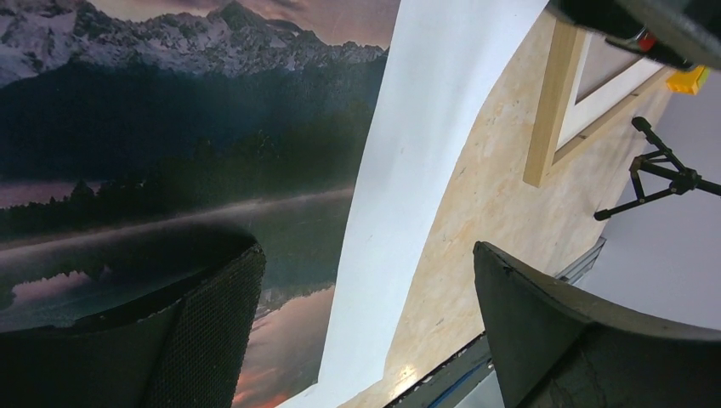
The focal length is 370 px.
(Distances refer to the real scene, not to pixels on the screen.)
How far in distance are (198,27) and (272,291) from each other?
0.111m

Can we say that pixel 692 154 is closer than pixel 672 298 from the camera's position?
Yes

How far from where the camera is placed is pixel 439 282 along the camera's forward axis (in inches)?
11.57

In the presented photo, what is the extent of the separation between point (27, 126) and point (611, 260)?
0.923 meters

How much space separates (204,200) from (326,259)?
0.075m

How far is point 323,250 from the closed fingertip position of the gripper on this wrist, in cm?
3.7

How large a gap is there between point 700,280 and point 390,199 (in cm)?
77.8

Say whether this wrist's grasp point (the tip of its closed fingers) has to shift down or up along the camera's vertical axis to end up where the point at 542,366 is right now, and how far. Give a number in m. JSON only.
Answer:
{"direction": "down", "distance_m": 0.021}

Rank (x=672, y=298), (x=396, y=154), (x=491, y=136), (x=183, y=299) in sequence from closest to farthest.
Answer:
(x=183, y=299) < (x=396, y=154) < (x=491, y=136) < (x=672, y=298)

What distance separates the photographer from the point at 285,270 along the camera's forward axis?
167 millimetres

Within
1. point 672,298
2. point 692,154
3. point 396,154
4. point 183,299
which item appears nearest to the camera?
point 183,299

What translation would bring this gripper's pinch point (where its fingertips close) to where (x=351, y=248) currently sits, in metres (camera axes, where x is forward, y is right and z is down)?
(0.046, -0.008, 0.004)

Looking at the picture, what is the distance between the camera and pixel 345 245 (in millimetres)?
191

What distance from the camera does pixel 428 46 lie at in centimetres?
16.9

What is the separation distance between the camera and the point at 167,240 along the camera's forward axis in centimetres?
12.2

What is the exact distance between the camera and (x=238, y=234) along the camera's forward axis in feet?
0.459

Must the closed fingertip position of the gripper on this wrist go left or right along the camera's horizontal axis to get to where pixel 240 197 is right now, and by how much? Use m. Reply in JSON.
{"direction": "left", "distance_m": 0.046}

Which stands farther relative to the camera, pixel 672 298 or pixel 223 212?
pixel 672 298

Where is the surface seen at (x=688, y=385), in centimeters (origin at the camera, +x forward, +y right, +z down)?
(5.3, 4.7, 2.6)

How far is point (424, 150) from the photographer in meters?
0.202

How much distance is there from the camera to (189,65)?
0.103 metres

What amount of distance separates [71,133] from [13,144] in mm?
11

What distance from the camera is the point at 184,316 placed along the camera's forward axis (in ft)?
0.281

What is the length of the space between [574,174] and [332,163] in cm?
36.6

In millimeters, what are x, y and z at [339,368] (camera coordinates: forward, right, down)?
(244, -18, 110)

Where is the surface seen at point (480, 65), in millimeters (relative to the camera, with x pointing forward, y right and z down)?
(201, 63, -76)

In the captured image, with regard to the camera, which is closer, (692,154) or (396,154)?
(396,154)
